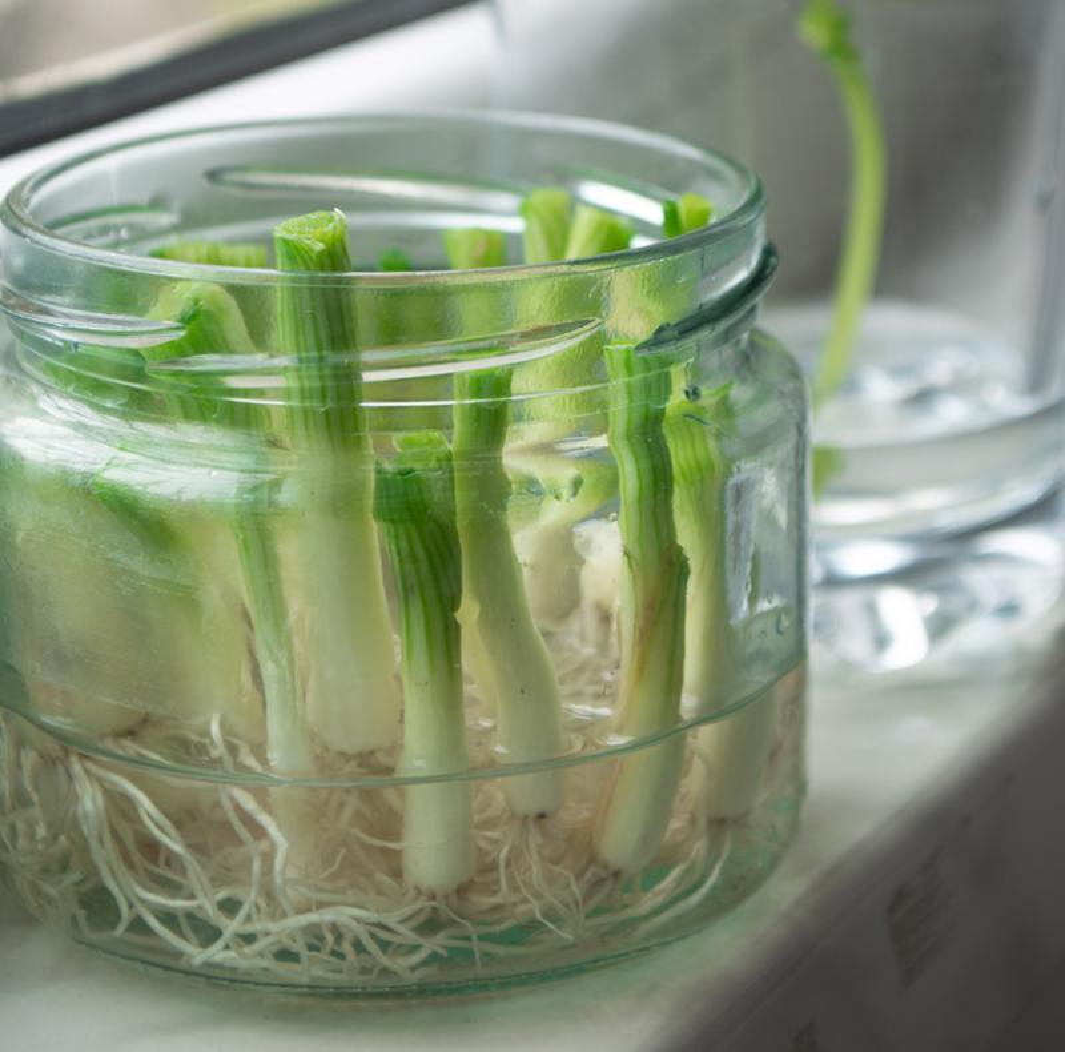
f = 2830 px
The range from the camera to the green onion located at (334, 496) is 30.4cm.
Tip to tip, the green onion located at (334, 496) measures about 5.8cm.
To grasp the bunch of green onions, the gripper must open about 7.9cm.
From the viewpoint of this photo, the bunch of green onions is 30.4cm away.
